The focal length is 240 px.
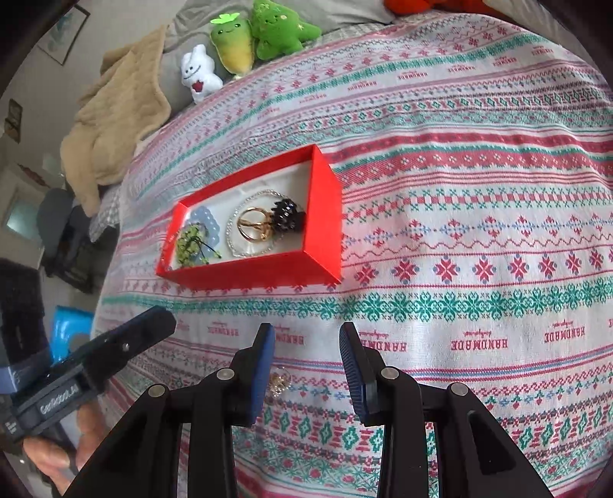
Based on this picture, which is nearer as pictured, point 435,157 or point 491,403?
point 491,403

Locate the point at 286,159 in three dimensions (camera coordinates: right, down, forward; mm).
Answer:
(-17, -89, 176)

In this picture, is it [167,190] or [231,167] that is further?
[167,190]

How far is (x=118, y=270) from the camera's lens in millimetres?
367

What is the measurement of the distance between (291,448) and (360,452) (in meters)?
0.05

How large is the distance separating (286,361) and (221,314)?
0.08m

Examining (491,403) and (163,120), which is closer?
(491,403)

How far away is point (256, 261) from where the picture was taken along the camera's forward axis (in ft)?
0.48

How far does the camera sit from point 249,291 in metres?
0.21

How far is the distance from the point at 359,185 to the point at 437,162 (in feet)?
0.24

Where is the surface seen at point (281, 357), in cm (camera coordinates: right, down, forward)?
(-2.0, 6.5, 16.8)

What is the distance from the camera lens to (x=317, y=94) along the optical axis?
26.1 cm

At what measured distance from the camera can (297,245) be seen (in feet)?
0.53

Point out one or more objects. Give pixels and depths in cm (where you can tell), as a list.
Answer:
- beige blanket (114,114)
- black hair clip (285,216): 15.5 cm
- silver chain (238,249)
- red box (326,214): 16.1 cm
- blue bead bracelet (208,224)
- green bead bracelet (190,245)

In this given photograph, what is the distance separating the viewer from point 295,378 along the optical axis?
160 mm

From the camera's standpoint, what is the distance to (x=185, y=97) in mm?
530

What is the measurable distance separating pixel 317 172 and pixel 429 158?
0.10 meters

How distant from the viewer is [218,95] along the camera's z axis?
0.36 meters
